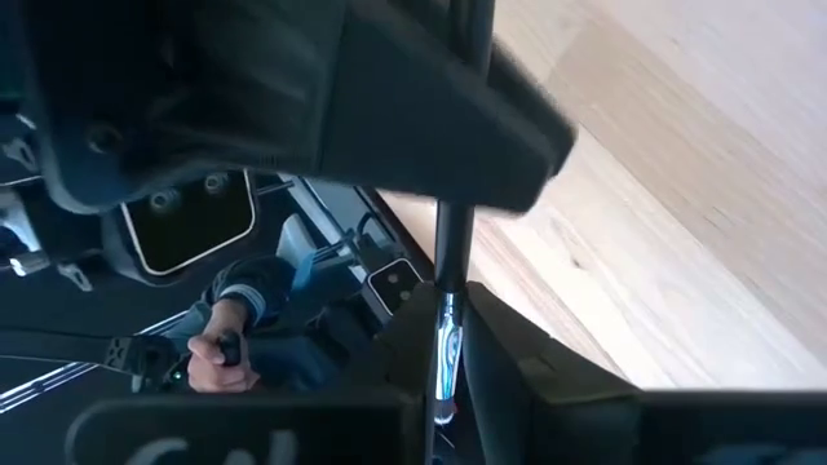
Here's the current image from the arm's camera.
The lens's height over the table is 20.1 centimeters.
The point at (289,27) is 16.8 centimeters above the table.
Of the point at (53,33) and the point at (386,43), the point at (53,33) is higher.
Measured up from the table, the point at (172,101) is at 18.1 centimeters.
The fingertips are 13.9 centimeters off the table.
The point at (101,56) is 18.8 centimeters above the table.
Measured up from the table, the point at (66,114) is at 19.5 centimeters.
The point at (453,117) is 15.8 centimeters above the table.
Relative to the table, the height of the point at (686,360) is 0.0 centimeters.
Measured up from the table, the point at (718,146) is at 0.0 centimeters.
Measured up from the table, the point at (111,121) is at 19.0 centimeters.
